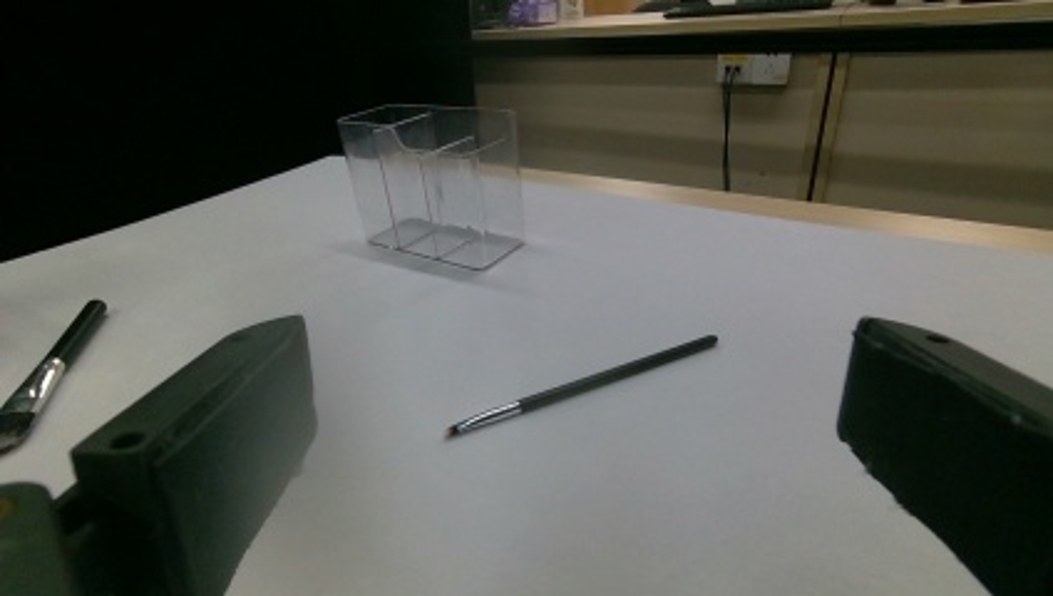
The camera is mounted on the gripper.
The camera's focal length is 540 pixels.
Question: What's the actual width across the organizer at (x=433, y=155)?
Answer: My estimate is 13.1 centimetres.

